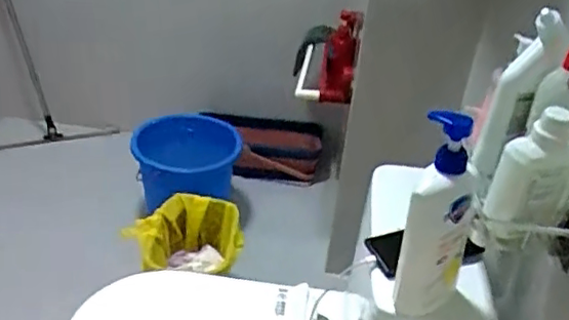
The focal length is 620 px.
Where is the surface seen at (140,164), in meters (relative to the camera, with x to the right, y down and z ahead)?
(-0.429, 0.014, 1.843)

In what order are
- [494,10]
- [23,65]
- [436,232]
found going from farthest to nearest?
[23,65]
[494,10]
[436,232]

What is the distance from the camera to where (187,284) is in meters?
1.24

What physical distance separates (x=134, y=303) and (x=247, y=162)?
98.6cm

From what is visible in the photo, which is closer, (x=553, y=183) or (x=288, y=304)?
(x=553, y=183)

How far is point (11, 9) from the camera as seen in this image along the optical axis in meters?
1.70

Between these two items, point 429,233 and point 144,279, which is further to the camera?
point 144,279

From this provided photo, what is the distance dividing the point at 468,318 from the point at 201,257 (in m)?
0.91

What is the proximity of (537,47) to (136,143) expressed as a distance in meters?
1.26

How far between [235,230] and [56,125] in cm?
98.6

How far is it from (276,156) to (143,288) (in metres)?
1.00

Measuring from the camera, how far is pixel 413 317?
827 mm

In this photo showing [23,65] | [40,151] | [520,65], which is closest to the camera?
[520,65]

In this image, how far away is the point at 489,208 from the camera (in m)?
0.80

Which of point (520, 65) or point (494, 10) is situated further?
point (494, 10)

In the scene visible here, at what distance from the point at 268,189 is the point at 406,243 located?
147.2cm

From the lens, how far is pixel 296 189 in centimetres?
222.2

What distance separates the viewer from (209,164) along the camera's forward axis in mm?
1820

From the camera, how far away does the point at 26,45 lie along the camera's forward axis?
1.79 m

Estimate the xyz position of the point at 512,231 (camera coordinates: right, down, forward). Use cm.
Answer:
(28.7, 9.0, 78.6)

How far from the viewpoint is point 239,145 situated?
194.4cm

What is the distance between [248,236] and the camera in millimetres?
2189

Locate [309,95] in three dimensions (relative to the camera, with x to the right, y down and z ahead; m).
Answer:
(0.074, -0.193, 1.867)
